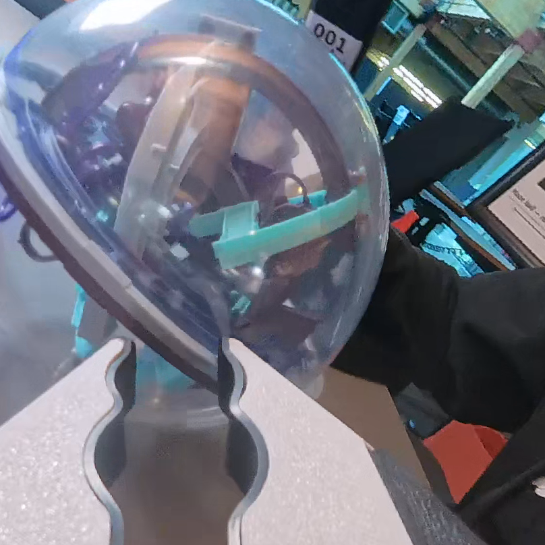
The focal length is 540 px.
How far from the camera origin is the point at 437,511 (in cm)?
8.3

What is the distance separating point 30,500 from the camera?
73mm

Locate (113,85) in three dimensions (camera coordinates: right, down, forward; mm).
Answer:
(-43, -48, 153)

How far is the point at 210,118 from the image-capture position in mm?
156

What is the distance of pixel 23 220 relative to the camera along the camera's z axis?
13.9 cm

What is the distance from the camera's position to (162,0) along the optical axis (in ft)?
0.56

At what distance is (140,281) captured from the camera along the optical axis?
5.15 inches

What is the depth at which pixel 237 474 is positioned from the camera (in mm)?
102

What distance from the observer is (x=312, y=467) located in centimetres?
8.9

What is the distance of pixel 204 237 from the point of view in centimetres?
14.8
